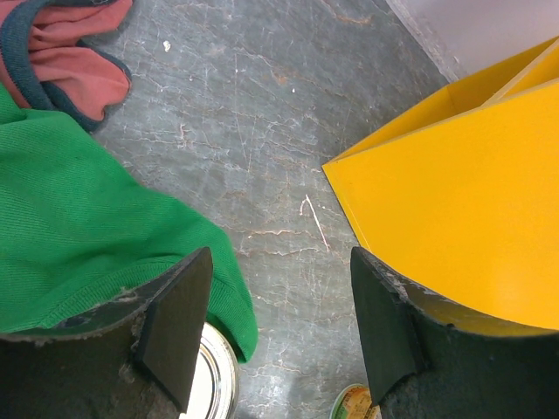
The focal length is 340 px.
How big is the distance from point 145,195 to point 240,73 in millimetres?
171

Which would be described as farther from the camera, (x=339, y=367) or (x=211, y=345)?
(x=339, y=367)

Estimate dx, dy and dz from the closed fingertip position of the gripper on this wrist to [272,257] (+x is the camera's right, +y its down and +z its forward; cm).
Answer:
(-1.1, 2.9, 19.5)

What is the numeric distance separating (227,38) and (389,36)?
29.5cm

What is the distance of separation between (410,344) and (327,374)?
0.321 metres

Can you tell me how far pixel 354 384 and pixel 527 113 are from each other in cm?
31.5

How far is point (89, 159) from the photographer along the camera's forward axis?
23.4 centimetres

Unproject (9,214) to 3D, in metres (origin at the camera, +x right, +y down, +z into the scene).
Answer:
(-0.151, 0.003, 0.184)

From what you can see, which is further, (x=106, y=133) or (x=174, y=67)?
(x=174, y=67)

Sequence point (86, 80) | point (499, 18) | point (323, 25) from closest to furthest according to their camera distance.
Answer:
point (86, 80) < point (323, 25) < point (499, 18)

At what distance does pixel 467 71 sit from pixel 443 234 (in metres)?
0.400

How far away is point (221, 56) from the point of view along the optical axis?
0.343m

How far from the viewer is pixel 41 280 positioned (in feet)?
0.662

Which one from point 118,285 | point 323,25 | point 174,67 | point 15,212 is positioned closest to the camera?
point 15,212

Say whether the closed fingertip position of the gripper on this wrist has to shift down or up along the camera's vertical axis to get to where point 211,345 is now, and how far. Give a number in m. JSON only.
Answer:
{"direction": "down", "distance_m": 0.056}

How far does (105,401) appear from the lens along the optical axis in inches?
2.49

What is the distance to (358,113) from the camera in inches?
17.84

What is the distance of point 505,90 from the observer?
0.281 m

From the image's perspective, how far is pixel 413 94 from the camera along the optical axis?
1.763ft

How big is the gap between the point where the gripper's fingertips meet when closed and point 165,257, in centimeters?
12.5

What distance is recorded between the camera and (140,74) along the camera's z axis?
294 millimetres

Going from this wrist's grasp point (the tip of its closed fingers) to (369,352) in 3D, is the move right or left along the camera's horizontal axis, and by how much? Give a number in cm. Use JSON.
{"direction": "right", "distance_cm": 3.1}

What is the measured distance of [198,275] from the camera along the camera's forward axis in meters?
0.122

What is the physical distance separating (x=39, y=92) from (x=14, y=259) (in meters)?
0.112

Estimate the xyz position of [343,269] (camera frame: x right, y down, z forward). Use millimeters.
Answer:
(69, 71, 399)

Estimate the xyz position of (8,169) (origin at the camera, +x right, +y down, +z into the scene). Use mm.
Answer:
(-155, -22, 189)

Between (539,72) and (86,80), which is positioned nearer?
(86,80)
